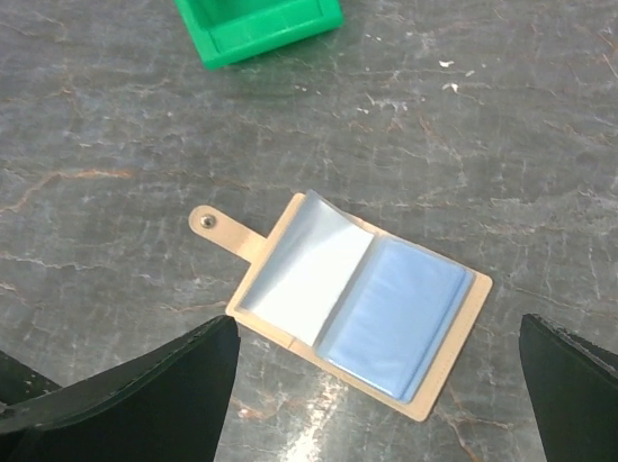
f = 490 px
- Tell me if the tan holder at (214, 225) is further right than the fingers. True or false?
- False
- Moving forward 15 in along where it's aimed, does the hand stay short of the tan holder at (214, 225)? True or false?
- False
